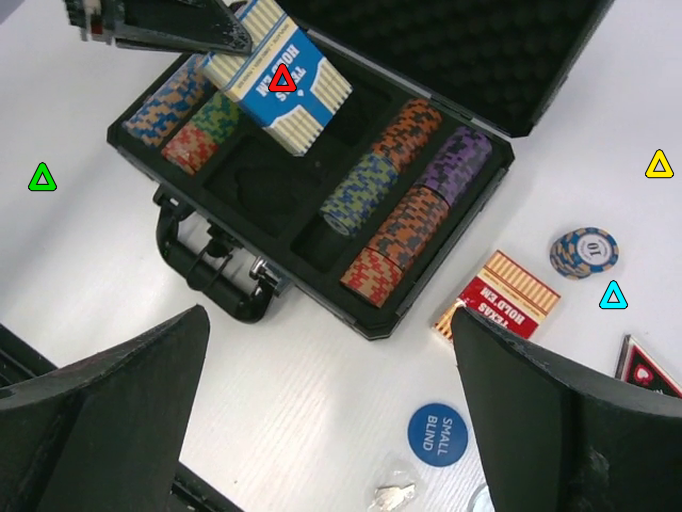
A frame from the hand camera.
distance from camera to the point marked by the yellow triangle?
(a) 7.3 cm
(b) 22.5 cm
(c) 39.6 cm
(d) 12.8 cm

c

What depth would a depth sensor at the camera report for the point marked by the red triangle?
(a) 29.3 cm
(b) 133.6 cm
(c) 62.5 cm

a

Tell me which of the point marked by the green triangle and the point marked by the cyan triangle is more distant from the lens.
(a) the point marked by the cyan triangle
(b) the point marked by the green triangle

b

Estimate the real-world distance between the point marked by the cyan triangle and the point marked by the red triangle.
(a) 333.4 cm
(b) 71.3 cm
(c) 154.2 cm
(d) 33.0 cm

d

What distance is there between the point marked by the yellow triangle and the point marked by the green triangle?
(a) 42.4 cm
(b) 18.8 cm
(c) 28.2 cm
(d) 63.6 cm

d

